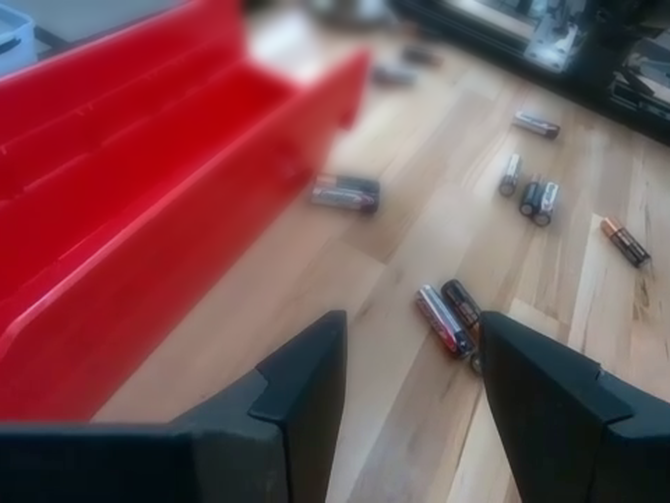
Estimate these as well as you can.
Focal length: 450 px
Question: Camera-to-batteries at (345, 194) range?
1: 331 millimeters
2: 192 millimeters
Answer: 1

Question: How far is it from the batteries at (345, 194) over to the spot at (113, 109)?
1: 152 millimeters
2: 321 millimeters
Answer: 1

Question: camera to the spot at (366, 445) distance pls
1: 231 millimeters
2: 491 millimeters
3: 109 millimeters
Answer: 1

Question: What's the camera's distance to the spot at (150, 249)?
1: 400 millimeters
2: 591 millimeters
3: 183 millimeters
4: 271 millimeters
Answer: 3

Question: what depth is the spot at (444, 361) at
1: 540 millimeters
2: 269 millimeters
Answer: 2

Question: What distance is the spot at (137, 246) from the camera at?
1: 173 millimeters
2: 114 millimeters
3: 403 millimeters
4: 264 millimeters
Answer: 1

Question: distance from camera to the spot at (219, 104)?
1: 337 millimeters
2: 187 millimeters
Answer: 1

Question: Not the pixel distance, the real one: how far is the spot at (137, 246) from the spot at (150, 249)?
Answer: 10 millimeters

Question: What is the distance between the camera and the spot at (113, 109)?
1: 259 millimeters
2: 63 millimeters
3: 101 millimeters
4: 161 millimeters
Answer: 1

